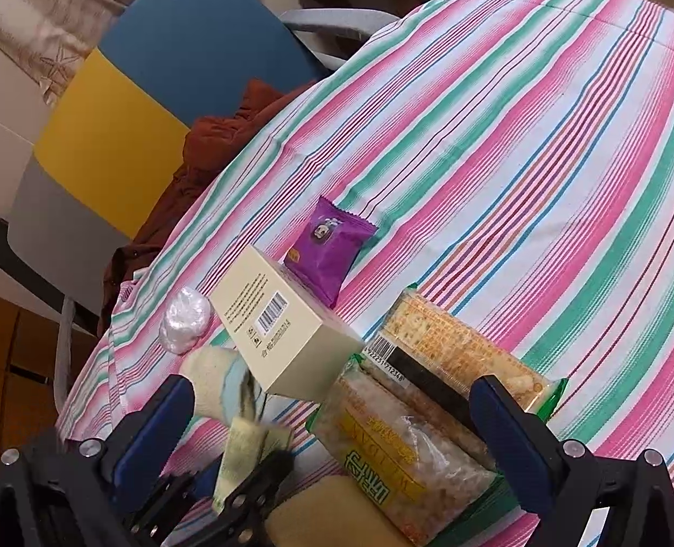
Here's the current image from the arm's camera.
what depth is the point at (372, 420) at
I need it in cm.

14.8 cm.

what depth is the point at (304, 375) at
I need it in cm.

17.2 cm.

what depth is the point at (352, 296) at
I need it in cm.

22.0 cm.

